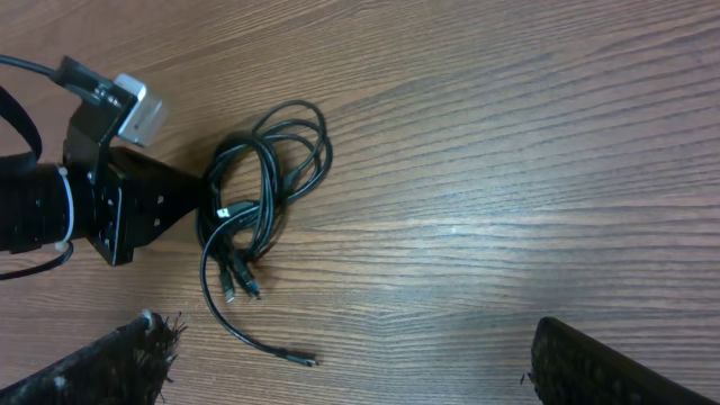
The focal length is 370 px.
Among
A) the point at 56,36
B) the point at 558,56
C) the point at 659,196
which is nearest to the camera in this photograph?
the point at 659,196

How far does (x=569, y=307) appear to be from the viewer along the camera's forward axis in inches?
9.80

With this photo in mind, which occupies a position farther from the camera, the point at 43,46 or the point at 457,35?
the point at 43,46

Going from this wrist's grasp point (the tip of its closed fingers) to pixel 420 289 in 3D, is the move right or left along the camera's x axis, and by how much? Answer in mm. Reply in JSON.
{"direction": "right", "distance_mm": 50}

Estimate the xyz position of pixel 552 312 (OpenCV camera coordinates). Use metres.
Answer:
(0.136, 0.077, 0.252)

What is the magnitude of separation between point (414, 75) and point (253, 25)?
7.61 inches

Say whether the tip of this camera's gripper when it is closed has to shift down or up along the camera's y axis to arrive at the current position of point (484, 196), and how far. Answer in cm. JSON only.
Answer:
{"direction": "up", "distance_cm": 3.8}

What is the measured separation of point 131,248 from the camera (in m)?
0.274

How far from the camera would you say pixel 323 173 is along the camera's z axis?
12.99 inches

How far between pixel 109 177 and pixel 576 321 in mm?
342

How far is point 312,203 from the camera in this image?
330mm

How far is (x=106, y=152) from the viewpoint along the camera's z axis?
0.256 m

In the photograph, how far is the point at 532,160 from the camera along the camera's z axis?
0.272m

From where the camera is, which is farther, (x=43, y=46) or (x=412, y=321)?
(x=43, y=46)

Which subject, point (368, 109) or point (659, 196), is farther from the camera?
point (368, 109)

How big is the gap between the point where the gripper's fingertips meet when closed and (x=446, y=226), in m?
0.205

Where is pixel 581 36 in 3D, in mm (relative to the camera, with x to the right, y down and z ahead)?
(169, -124, 273)

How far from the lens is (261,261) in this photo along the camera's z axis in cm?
34.0

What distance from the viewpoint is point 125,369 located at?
0.255ft

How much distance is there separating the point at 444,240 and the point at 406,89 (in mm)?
133

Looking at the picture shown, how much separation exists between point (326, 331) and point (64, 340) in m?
0.331

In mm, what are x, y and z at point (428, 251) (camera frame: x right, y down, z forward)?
(56, 40, 288)

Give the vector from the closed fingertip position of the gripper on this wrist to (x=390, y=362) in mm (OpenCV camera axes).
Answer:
(27, 92, 190)

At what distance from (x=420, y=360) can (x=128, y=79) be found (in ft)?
0.963

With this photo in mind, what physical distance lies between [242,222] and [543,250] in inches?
10.07

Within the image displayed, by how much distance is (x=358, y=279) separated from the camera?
0.304m

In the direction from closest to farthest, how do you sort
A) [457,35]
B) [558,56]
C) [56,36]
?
[558,56]
[457,35]
[56,36]
